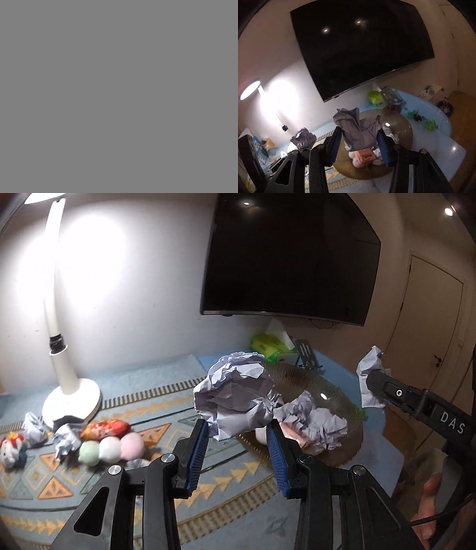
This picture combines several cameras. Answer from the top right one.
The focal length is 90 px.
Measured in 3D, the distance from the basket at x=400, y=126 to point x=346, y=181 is 0.245 metres.
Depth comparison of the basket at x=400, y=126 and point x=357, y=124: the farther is the basket at x=400, y=126.
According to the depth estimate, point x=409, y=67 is 0.570 metres from the camera.
